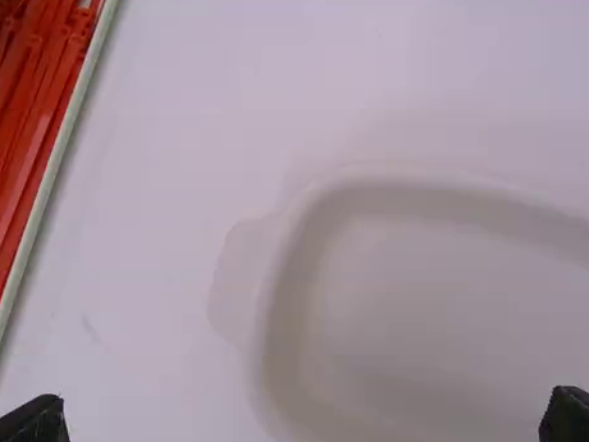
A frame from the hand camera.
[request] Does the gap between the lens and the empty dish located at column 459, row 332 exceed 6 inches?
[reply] Yes
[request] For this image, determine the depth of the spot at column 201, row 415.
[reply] 10.6 inches
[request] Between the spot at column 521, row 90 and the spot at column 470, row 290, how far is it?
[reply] 4.6 inches
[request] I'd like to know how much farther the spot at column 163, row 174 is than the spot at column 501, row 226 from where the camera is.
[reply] 2.0 inches
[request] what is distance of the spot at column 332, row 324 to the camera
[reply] 10.4 inches
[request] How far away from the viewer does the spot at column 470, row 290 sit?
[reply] 10.1 inches
